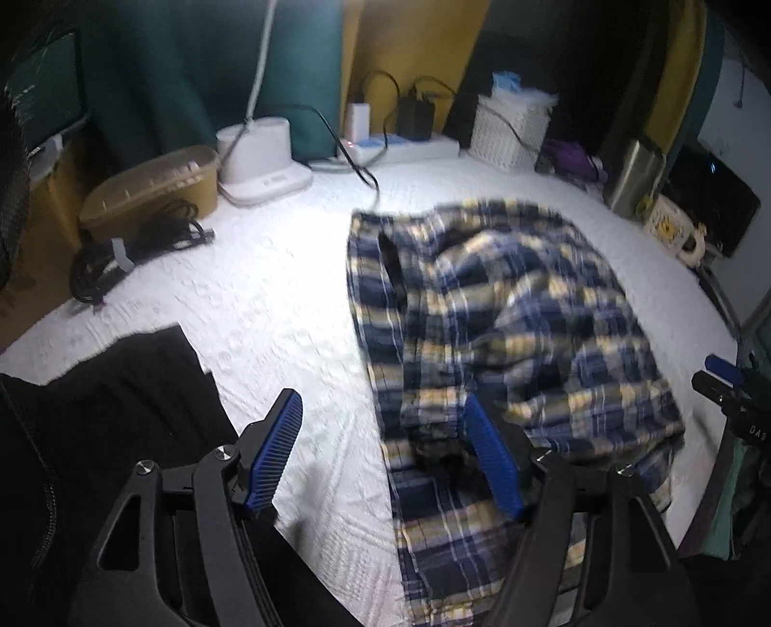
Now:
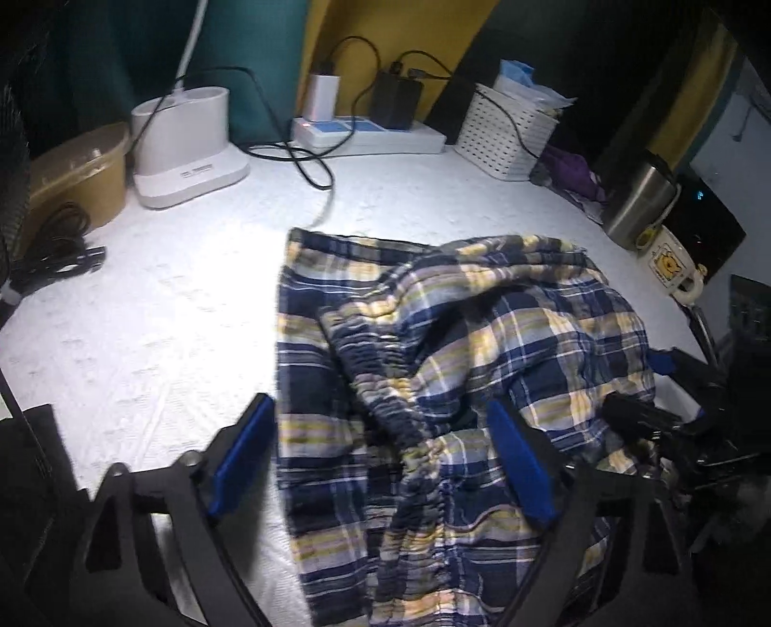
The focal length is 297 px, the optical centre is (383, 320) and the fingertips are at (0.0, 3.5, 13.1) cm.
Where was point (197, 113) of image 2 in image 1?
[267, 137]
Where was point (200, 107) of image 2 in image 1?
[269, 133]
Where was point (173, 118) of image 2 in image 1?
[250, 142]
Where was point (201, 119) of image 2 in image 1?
[271, 142]
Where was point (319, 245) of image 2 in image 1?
[373, 220]
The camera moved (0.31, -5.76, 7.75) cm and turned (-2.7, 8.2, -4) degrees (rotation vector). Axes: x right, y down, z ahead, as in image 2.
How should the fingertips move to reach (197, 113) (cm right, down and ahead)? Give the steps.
Match in image 1: (267, 137)
Lens distortion: too large to triangulate
Depth by eye ~ 16.3 cm
Right of the camera ~ -15.4 cm
Down from the camera ~ -17.1 cm
From the fingertips = (right, down, depth) - fingertips = (-15.4, -17.1, 16.3) - (0.0, 3.5, 13.1) = (-15.4, -20.6, 3.2) cm
Would the fingertips close on that exact spot? no
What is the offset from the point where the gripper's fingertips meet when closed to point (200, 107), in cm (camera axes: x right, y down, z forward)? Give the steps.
Match in image 1: (269, 133)
Lens distortion: too large to triangulate
Depth by eye ~ 16.2 cm
Right of the camera ~ -15.1 cm
Down from the camera ~ -17.5 cm
From the fingertips = (right, down, depth) - fingertips = (-15.1, -17.5, 16.2) - (0.0, 3.5, 13.1) = (-15.1, -21.0, 3.1) cm
Would the fingertips close on that exact spot? no
